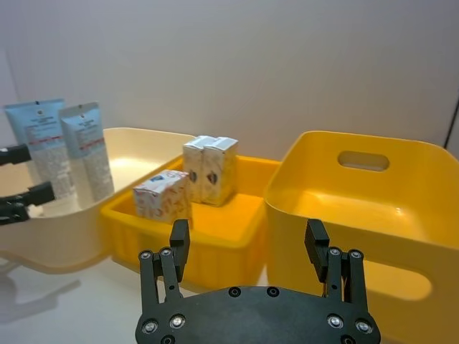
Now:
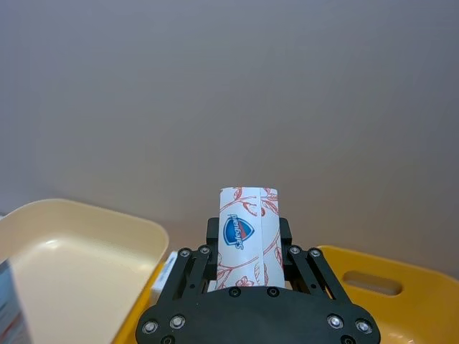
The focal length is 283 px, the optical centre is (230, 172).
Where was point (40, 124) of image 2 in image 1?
[115, 71]
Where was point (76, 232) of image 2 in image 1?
[137, 154]
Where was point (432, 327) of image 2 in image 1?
[416, 191]
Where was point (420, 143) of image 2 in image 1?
[373, 25]
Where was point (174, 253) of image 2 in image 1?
[201, 136]
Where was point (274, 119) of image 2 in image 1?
[266, 30]
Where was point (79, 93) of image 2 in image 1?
[139, 41]
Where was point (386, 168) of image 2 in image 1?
[352, 52]
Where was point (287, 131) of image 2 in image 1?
[276, 38]
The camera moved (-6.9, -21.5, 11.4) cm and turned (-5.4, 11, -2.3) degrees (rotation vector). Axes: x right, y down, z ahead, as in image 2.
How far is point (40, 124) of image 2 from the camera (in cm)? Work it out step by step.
Match in image 1: (115, 71)
Lens distortion: small
Corrected for the turn = (115, 71) rotated by (5.4, -11, 2.3) degrees = (44, 20)
Parallax in y = 20 - 124 = -104 px
Pixels from centre = 20 - 172 = -152 px
Depth = (focal length × move down - pixels from centre × move ahead) / parallax = (283 × (-21.5) - (-152) × 11.4) / (-104) = (-6084.5 - (-1732.8)) / (-104) = -4351.7 / (-104) = 41.8 cm
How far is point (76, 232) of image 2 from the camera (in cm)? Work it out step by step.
Match in image 1: (137, 154)
Lens distortion: small
Corrected for the turn = (137, 154) rotated by (5.4, -11, 2.3) degrees = (72, 119)
Parallax in y = 119 - 232 = -113 px
Pixels from centre = 119 - 172 = -53 px
Depth = (focal length × move down - pixels from centre × move ahead) / parallax = (283 × (-21.5) - (-53) × 11.4) / (-113) = (-6084.5 - (-604.2)) / (-113) = -5480.3 / (-113) = 48.5 cm
